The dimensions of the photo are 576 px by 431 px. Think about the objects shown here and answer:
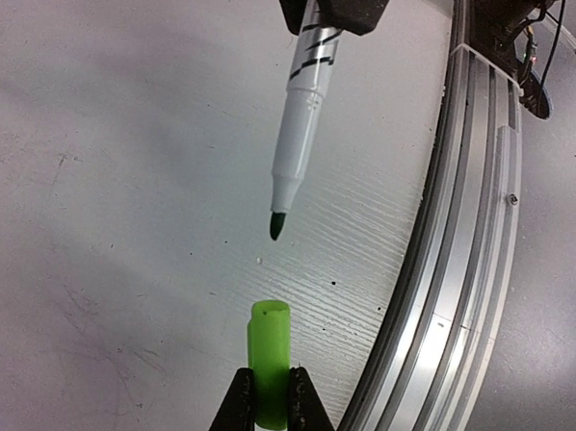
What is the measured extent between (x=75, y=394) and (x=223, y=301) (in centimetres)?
11.7

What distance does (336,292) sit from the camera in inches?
8.15

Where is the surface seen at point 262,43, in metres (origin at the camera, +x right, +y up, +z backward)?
(-0.020, 0.143, -0.247)

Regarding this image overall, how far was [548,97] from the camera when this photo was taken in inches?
12.46

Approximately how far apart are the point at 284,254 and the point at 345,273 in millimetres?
42

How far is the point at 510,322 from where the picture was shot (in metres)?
0.22

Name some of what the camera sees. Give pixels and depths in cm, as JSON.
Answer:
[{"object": "bright green cap", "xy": [270, 358], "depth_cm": 8.5}, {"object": "metal rail", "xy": [466, 228], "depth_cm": 23.0}, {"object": "white marker", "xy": [298, 132], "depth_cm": 7.4}]

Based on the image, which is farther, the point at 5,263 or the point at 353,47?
the point at 353,47

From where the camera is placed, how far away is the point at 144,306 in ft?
0.59

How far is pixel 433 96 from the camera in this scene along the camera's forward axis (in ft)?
0.91

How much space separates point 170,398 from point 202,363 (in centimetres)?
3.1

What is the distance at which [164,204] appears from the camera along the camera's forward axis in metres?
0.20

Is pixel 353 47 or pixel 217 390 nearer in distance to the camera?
pixel 217 390

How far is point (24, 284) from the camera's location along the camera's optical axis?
0.533 feet

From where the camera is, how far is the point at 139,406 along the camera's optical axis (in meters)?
0.16

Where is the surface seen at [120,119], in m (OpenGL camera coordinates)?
(-0.118, 0.068, -0.205)

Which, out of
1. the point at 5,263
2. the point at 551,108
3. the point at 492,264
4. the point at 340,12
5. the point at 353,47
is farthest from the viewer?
the point at 551,108

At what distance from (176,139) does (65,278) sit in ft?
0.39
